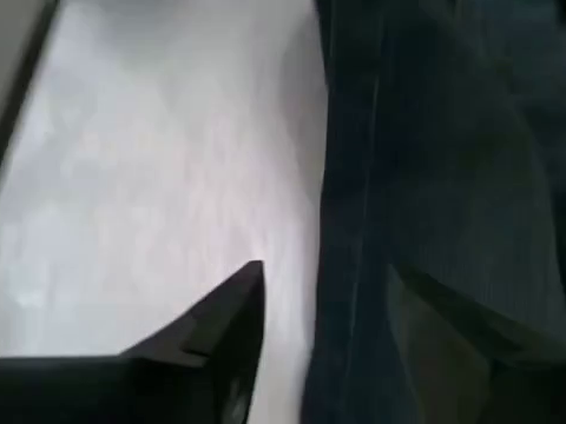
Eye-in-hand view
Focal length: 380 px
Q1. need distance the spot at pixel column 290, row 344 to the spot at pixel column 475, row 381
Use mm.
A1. 182

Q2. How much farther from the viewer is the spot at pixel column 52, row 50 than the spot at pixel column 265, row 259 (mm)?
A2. 80

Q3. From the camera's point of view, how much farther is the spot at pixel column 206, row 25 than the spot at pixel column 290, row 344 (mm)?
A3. 108

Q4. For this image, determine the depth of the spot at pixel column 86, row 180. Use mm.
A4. 284

